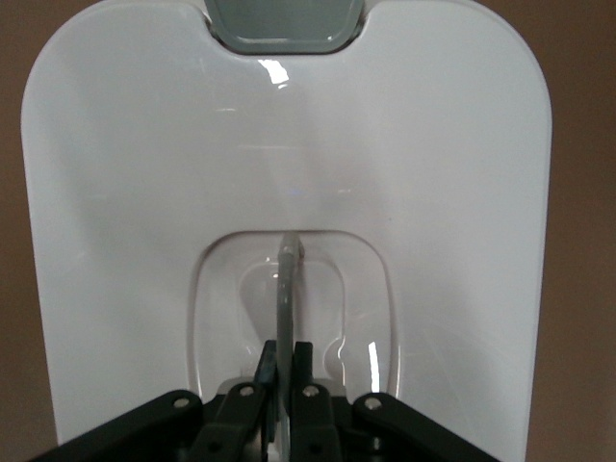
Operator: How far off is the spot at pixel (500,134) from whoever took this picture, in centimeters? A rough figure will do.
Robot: about 15 cm
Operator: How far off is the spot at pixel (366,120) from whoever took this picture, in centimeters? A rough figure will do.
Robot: about 15 cm
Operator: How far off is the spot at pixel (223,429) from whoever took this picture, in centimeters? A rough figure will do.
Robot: about 9 cm
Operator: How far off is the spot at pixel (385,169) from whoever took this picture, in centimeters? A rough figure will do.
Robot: about 16 cm
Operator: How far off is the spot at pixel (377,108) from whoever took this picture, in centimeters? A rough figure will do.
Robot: about 15 cm
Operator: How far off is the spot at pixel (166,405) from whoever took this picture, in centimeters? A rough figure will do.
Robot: about 11 cm
